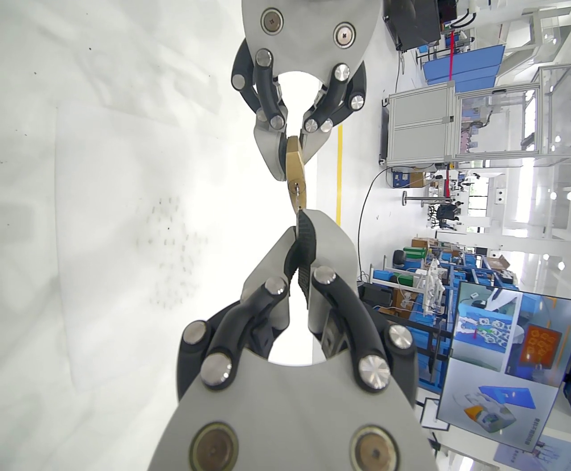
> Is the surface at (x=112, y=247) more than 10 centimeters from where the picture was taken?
yes
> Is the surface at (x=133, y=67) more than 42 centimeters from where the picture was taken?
no
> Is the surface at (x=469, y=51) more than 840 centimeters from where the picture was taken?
no
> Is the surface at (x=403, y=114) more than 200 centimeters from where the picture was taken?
yes
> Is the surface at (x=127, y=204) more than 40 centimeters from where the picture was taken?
no
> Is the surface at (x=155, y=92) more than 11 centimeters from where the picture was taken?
yes
